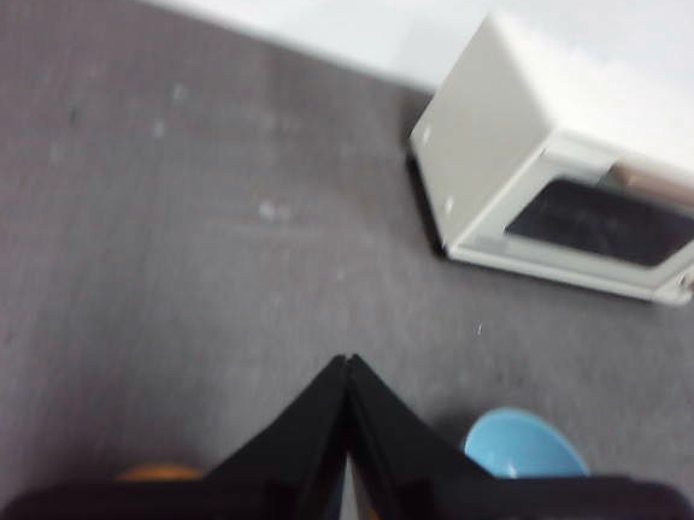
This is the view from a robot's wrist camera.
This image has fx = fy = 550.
Q: Need depth of the surface at (225,21) from the camera.
A: 28.5 in
Q: What's the distance to the bowl at (524,447) from the camera position?
A: 17.3 in
Q: How far does the camera sit from the surface at (294,353)?
A: 17.5 in
Q: Estimate, in the real 3D scene, the distance from the bowl at (524,447) to the oven at (566,178).
A: 9.4 in
Q: Relative to the camera, is the oven at (566,178) nearer than the surface at (435,52)? Answer yes or no.
A: Yes
Q: Note to self: check how much farther the surface at (378,71) is from the camera than the surface at (171,236).
A: 13.8 in
Q: Tell me the distance from the viewpoint to the surface at (84,229).
A: 17.2 in
